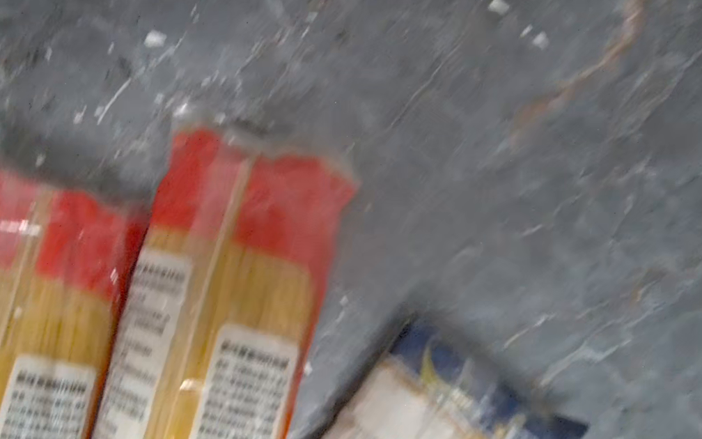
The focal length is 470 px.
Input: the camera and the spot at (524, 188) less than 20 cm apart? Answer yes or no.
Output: No.
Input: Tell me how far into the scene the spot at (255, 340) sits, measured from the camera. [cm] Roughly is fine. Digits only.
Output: 17
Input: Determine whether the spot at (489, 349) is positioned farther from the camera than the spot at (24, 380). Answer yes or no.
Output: Yes.
